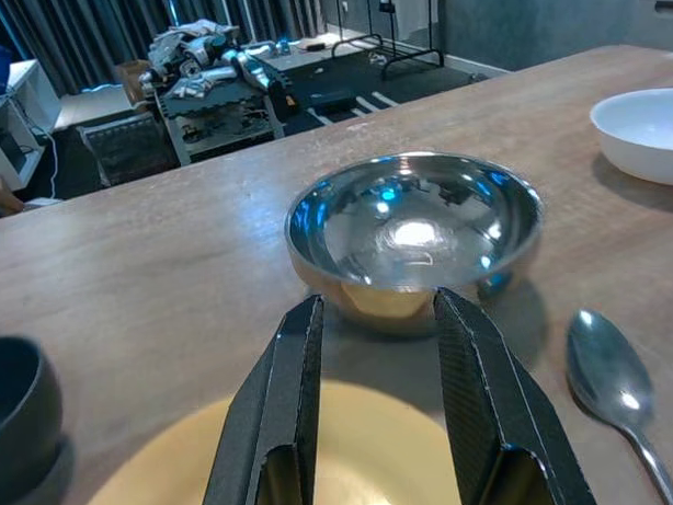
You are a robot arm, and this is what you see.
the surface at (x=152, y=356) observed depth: 30.9 cm
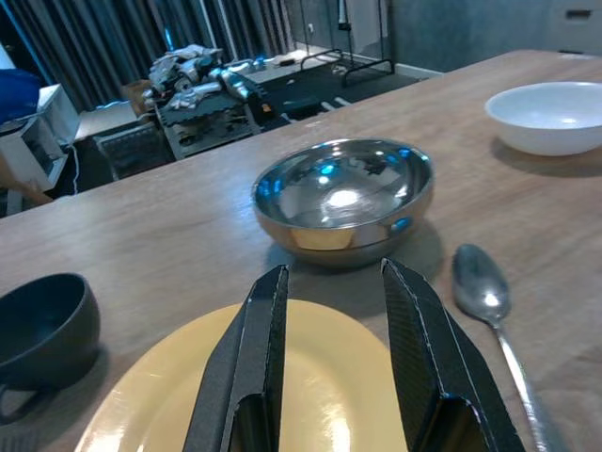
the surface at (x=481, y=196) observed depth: 39.7 cm
